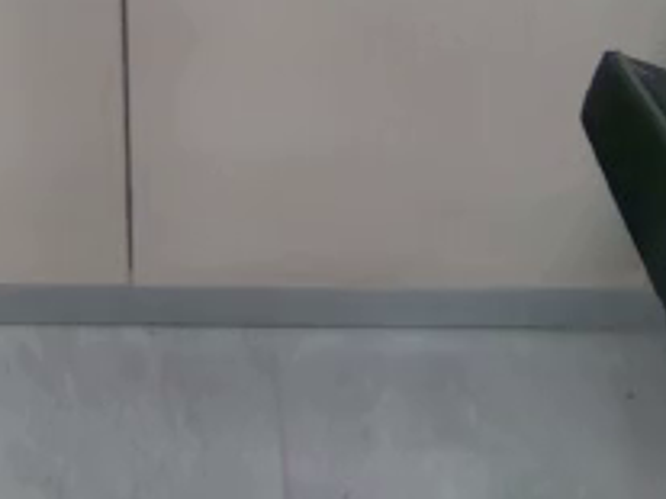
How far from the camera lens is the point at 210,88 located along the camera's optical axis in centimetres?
69.3

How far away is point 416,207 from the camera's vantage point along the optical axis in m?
0.811

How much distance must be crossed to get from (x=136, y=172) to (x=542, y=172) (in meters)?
0.292

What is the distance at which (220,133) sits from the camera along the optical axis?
72.5 cm

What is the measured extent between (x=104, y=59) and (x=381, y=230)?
0.873 ft

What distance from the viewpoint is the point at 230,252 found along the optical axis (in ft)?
2.696

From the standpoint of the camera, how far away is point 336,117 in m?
0.730

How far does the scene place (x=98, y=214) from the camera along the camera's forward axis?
2.515ft

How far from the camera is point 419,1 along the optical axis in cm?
66.4

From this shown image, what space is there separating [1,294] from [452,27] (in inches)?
17.97

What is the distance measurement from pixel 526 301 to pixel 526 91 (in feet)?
0.931

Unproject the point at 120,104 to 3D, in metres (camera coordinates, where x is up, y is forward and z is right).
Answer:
(0.098, 0.691, -0.143)

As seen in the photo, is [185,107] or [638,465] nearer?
[185,107]

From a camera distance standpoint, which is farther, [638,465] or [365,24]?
[638,465]

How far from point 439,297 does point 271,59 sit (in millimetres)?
344

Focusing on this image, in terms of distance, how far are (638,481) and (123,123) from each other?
51.4 centimetres

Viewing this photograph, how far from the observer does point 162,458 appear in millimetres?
876

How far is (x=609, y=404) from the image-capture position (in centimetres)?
96.6

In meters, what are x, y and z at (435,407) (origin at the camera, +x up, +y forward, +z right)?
(-0.130, 0.942, 0.081)

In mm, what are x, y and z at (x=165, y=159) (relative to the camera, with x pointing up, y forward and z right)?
(64, 736, -119)
